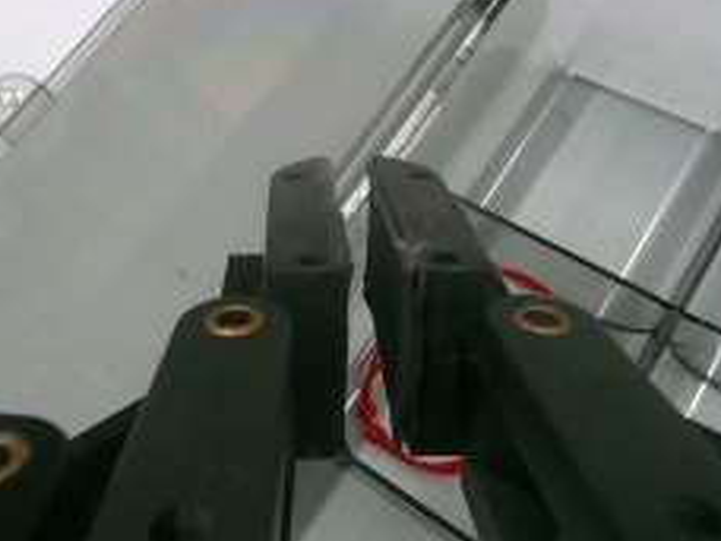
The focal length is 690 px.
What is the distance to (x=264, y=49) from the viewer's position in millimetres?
209

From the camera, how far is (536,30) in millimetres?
181

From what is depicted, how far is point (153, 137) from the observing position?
20.1 cm

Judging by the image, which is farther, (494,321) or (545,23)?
(545,23)

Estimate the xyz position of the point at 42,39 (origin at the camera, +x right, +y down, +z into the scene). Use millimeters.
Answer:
(-107, -78, 222)

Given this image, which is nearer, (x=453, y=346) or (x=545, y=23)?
(x=453, y=346)

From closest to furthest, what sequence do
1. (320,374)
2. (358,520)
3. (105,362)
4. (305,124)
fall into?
(320,374) → (358,520) → (105,362) → (305,124)

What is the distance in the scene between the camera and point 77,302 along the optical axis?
0.182 meters

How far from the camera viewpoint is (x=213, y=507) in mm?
53

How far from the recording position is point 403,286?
86mm

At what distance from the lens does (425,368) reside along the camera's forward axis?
0.088 meters

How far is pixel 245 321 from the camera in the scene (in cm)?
7.9

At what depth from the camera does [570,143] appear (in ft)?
0.602

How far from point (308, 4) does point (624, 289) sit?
0.128 metres

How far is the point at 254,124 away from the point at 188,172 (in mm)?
24

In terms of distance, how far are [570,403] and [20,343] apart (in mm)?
159

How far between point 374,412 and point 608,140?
9.4 centimetres

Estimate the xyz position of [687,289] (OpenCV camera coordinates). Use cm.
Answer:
(7.1, 0.4, 15.5)

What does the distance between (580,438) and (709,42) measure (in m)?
0.130

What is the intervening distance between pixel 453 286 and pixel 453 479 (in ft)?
0.265

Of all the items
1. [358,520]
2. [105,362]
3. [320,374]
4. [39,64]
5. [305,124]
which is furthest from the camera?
[39,64]

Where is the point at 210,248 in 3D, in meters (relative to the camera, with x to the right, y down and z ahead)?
(-0.041, -0.006, 0.184)

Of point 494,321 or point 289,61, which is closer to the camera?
point 494,321
